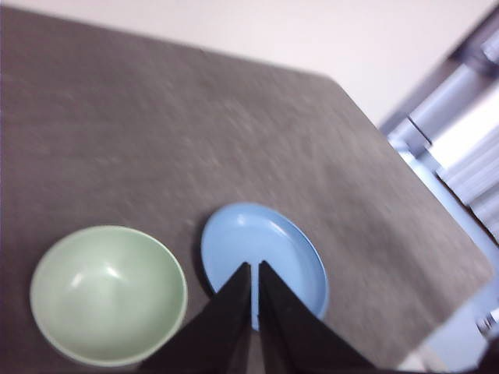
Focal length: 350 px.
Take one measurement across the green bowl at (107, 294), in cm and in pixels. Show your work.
Physical size ≈ 13.7 cm
Edges: (30, 296), (186, 296)
Size in the image = 186 − 30 = 156 px
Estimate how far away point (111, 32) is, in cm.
70.9
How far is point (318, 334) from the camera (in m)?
0.077
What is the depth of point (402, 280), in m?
0.672
